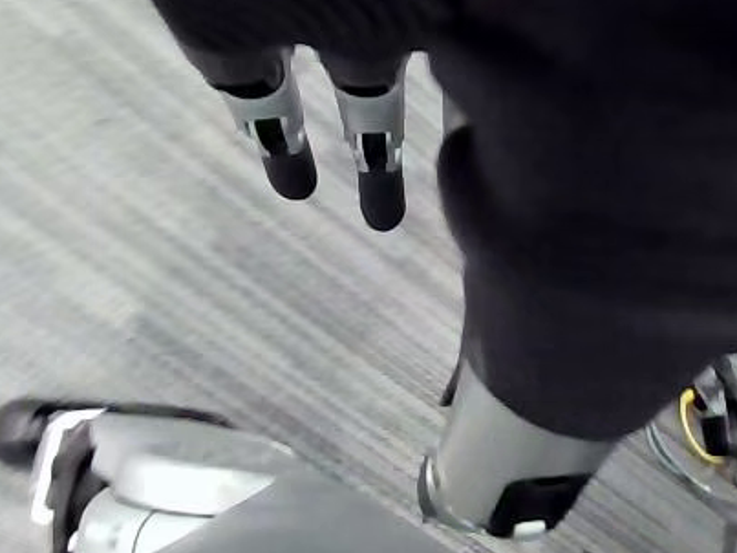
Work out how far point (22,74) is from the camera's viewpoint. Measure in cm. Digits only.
61.8

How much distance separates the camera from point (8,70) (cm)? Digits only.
61.6

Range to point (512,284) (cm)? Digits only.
7.3

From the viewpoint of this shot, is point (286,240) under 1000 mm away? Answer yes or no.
yes

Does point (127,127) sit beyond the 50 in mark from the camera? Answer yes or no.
no

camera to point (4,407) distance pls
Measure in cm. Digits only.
54.1

